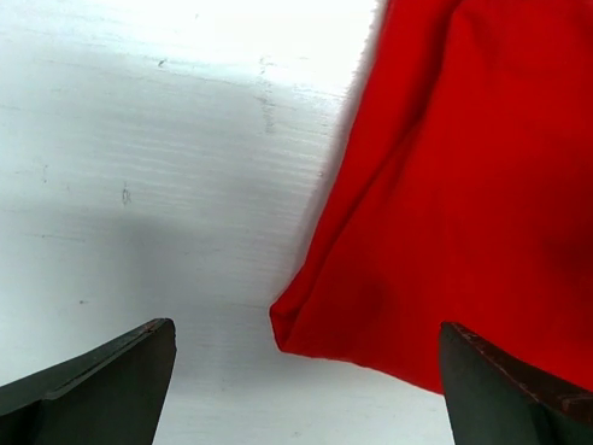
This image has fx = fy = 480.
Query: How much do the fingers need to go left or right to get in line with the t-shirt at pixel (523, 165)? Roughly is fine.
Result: 4 in to the right
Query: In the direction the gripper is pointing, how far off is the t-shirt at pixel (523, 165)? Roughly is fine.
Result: About 3 in
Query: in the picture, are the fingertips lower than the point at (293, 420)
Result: No
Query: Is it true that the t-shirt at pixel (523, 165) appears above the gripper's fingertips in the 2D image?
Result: Yes
